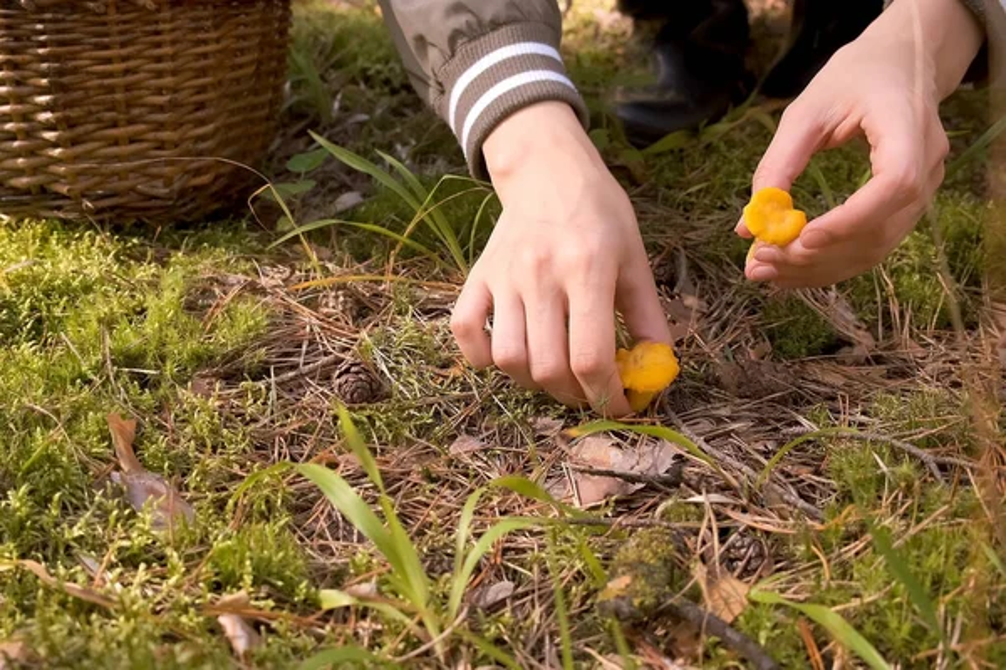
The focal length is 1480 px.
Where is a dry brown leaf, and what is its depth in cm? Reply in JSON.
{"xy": [145, 481], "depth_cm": 71.7}
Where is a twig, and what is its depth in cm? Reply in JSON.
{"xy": [892, 443], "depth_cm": 72.5}
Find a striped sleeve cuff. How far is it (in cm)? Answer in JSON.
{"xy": [502, 84], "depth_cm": 82.1}
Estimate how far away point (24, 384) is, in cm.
76.6
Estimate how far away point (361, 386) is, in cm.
79.3
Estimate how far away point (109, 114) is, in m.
0.895
